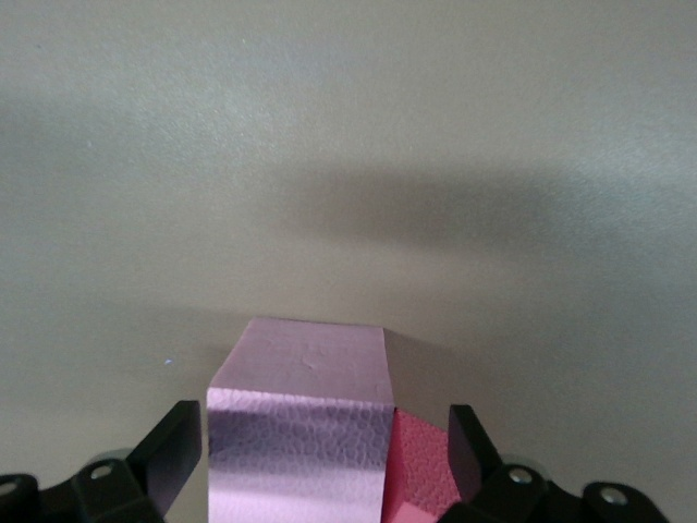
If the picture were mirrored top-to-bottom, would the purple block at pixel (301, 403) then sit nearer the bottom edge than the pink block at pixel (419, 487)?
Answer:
Yes
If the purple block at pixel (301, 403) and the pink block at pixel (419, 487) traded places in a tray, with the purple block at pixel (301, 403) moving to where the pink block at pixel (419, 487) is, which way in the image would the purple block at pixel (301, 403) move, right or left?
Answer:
Right
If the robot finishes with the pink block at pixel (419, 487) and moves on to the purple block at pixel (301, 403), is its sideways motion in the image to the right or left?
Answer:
Left
